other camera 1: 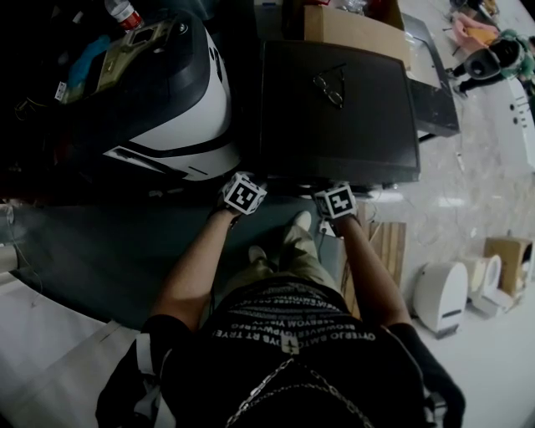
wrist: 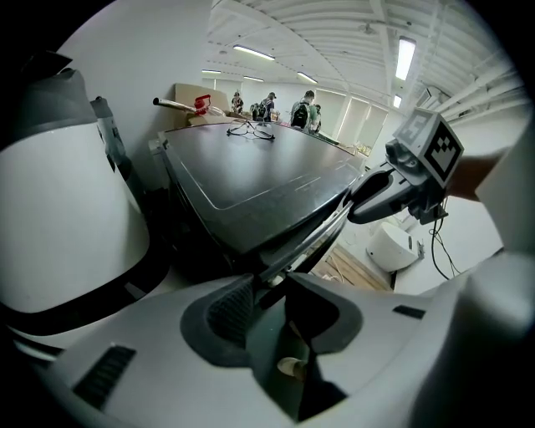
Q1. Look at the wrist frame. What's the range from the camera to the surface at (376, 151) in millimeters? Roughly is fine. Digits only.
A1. 3741

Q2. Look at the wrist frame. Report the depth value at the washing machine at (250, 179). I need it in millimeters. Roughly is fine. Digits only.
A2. 169

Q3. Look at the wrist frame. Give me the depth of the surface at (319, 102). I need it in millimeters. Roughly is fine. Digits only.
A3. 4144

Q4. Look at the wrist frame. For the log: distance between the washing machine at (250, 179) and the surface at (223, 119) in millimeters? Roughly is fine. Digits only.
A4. 709

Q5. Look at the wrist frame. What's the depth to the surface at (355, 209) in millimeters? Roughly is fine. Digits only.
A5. 164

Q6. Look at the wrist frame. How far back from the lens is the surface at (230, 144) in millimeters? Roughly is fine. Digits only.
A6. 264

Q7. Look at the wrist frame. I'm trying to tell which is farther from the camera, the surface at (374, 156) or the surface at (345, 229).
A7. surface at (374, 156)

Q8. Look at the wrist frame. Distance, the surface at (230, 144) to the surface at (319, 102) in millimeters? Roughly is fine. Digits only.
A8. 6455

